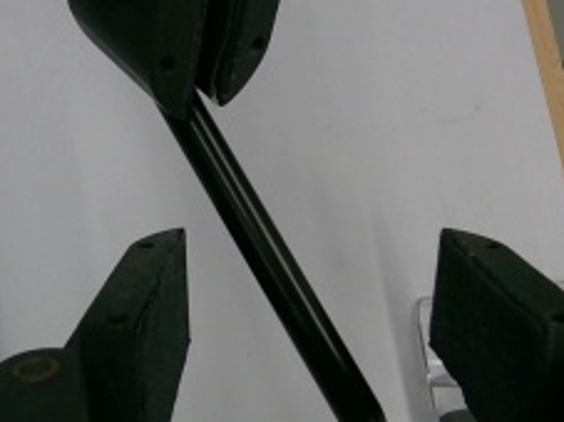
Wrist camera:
### Does the point at (172, 147) or the point at (100, 368) sit farther from the camera?
1. the point at (172, 147)
2. the point at (100, 368)
1.

### How far off is the point at (200, 276) from the point at (100, 368)?
1. 14.3 centimeters
2. 25.6 centimeters
3. 8.0 centimeters
4. 4.5 centimeters
1.

### What depth does the camera see the point at (217, 88) at?
1. 4.3 centimeters
2. 9.2 centimeters
3. 2.0 centimeters
2.

